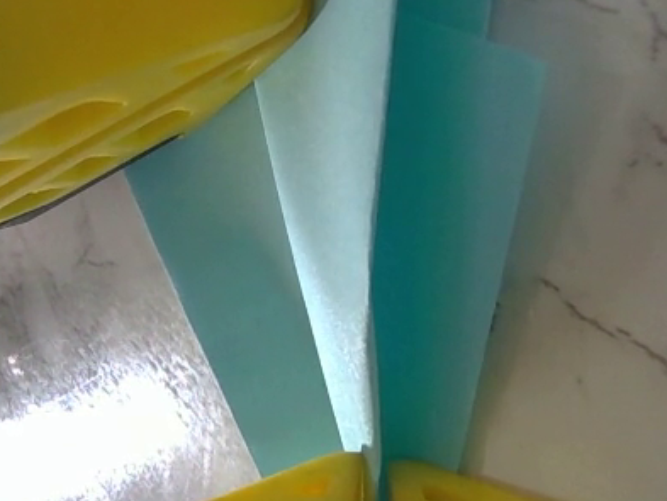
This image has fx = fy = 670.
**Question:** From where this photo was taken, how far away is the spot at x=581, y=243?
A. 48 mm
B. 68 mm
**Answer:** B.

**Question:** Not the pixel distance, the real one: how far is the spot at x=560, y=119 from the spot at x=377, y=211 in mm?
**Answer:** 25 mm

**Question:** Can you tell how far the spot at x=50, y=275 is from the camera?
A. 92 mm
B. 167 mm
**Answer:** B.

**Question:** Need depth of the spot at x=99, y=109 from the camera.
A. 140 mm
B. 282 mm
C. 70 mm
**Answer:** C.

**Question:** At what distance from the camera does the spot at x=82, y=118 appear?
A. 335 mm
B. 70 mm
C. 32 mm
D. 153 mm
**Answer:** B.

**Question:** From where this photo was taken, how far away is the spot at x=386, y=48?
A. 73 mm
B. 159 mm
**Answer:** A.

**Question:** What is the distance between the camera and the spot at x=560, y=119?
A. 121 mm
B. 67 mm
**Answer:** B.

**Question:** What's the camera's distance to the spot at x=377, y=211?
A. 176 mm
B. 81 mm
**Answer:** B.

